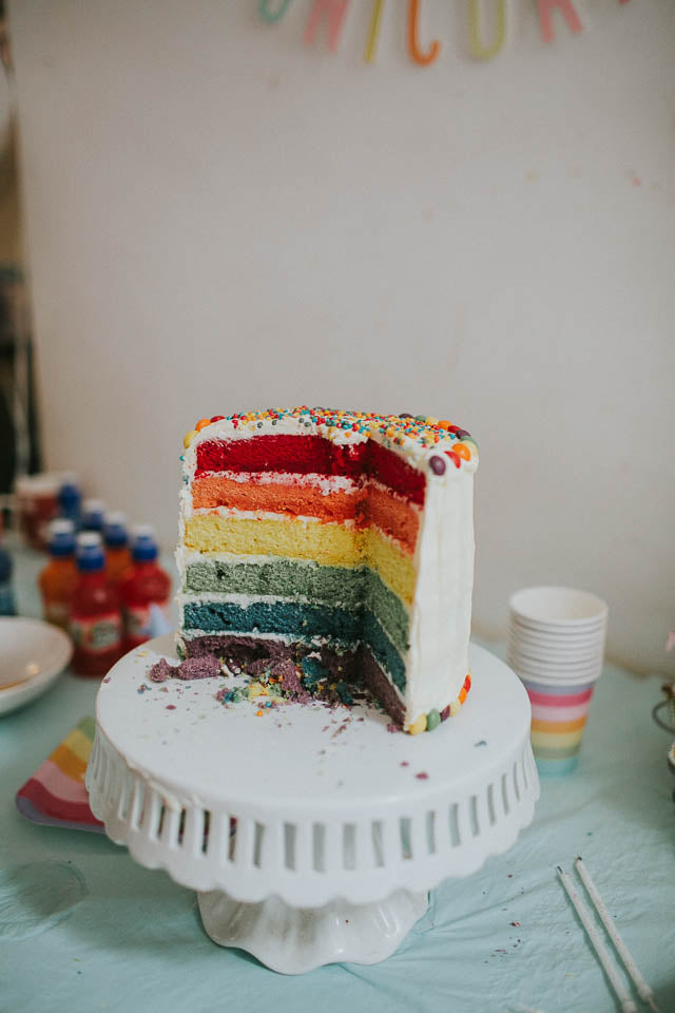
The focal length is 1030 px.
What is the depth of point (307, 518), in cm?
72.1
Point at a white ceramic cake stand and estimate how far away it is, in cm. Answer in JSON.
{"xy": [308, 804], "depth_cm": 59.2}
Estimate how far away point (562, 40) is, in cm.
85.7
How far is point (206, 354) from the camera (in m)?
1.183
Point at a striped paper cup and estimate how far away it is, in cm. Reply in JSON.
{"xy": [558, 722], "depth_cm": 81.5}
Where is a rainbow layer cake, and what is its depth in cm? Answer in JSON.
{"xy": [334, 550], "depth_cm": 72.5}
